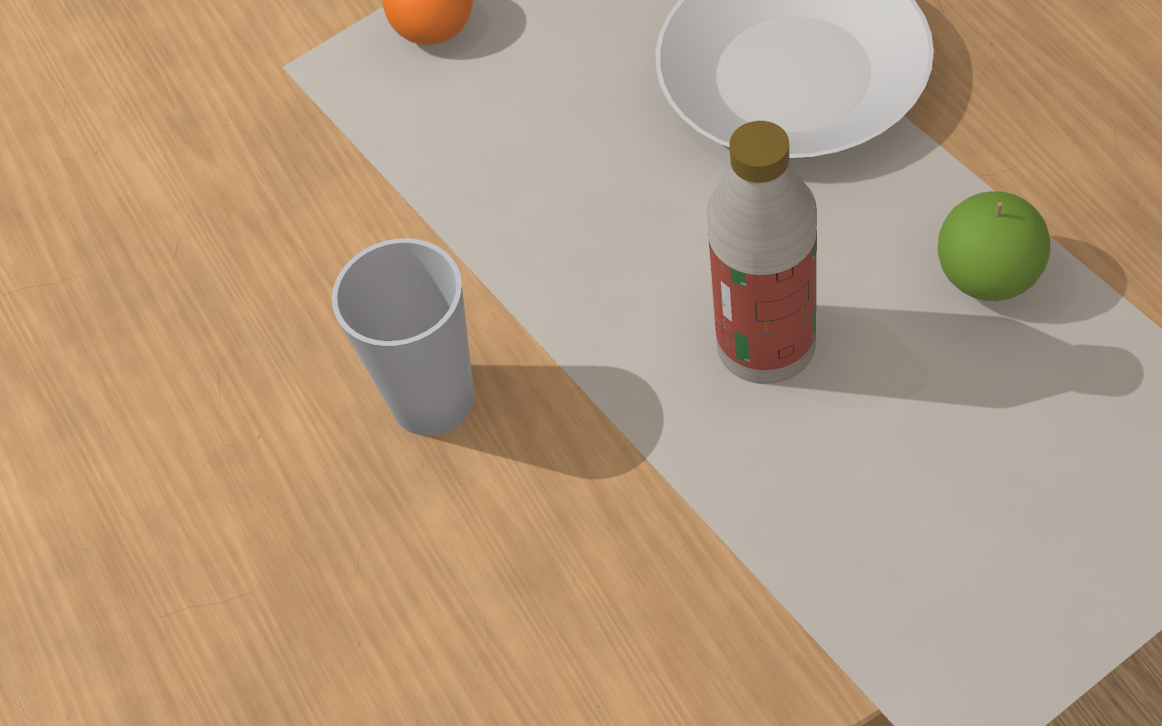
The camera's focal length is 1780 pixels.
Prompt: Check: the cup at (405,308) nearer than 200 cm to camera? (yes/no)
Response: yes

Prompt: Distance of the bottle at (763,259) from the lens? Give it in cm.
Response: 93.2

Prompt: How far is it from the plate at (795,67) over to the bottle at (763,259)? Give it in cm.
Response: 26.9

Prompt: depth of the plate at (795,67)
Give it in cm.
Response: 115.9

